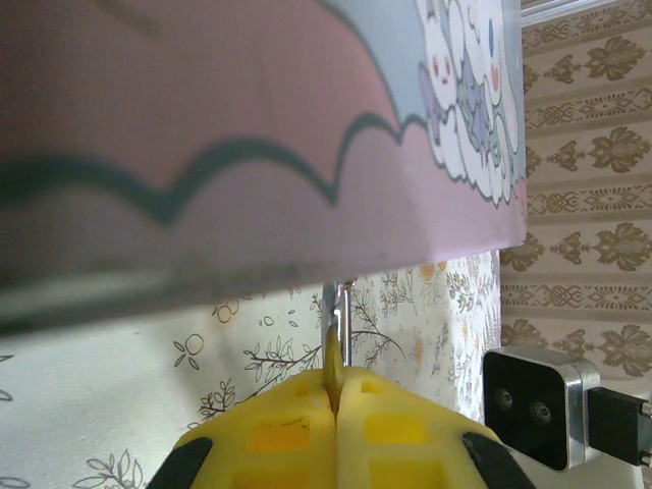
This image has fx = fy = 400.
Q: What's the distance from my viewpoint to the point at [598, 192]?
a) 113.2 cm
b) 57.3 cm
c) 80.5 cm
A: b)
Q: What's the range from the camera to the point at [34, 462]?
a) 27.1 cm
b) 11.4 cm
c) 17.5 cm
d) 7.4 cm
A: d)
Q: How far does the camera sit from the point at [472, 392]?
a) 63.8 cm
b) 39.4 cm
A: b)
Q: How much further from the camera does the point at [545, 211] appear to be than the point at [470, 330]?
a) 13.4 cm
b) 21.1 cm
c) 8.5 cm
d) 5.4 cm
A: b)
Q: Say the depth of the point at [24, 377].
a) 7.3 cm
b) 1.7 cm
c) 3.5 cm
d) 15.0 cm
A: a)
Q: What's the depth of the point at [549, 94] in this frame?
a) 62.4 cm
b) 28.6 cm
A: a)
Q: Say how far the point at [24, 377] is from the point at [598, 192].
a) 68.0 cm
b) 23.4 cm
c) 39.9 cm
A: a)
